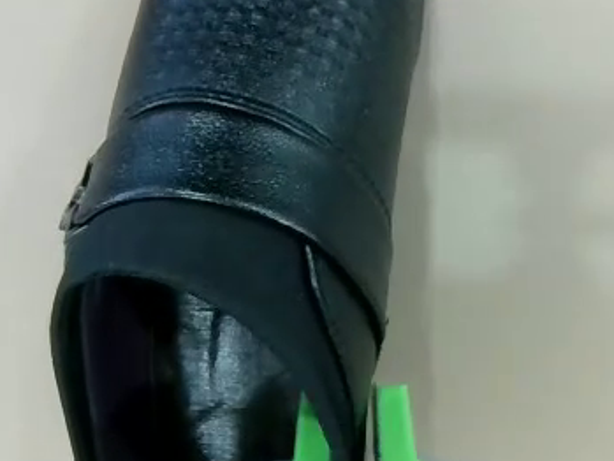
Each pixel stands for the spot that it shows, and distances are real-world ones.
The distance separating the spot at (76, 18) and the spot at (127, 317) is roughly 13.4 cm.
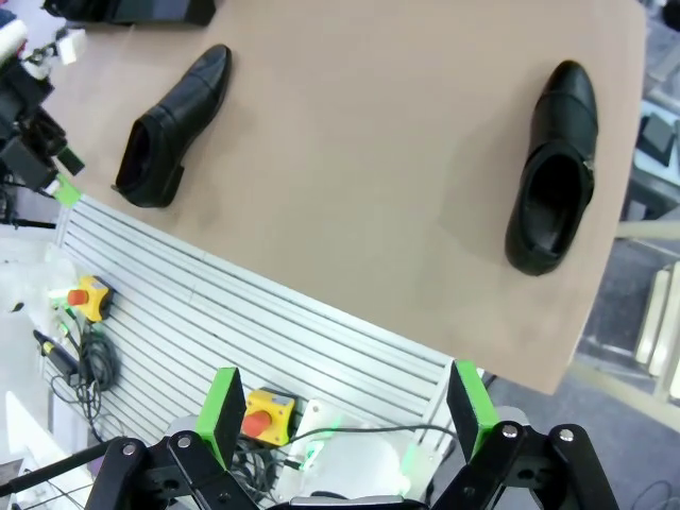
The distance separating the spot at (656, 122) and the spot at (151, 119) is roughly 108.2 cm.
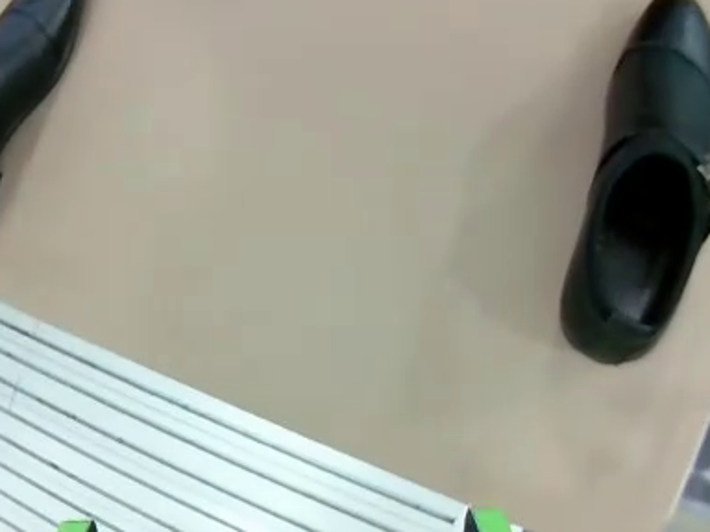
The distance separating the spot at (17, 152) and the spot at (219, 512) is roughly 38.5 cm.
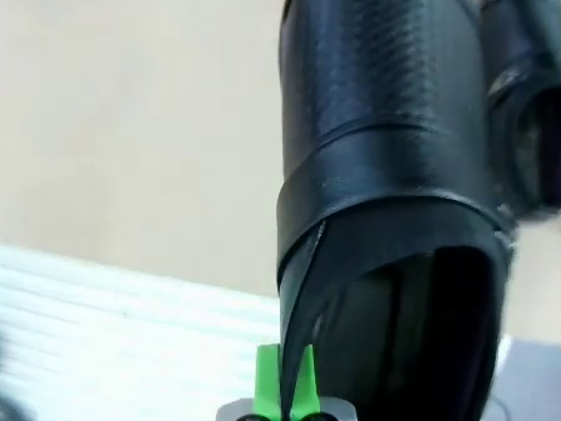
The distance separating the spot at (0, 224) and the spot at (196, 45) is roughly 27.3 cm.
